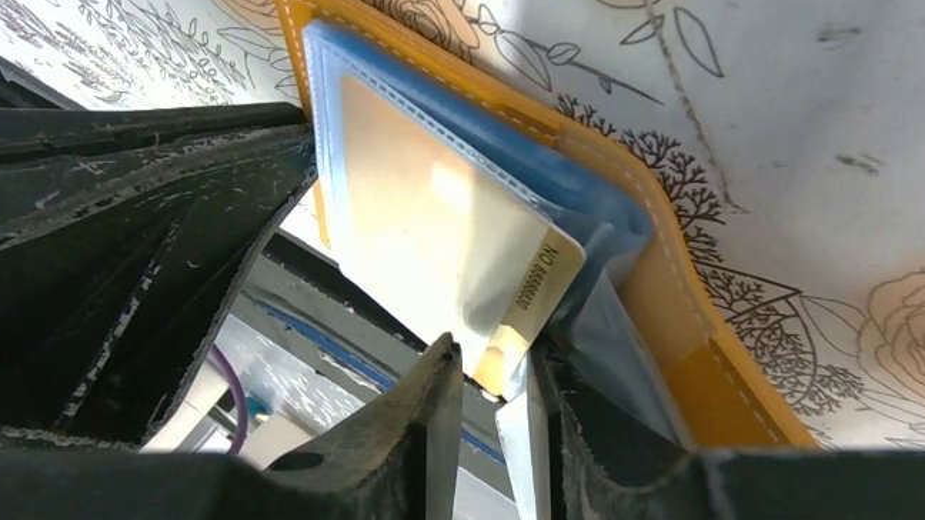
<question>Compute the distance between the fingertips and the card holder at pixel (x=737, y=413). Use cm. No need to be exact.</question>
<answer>7 cm.</answer>
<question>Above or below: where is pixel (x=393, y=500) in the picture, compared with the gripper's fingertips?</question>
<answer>Below.</answer>
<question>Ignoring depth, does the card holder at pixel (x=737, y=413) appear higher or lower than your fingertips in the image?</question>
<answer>Lower.</answer>
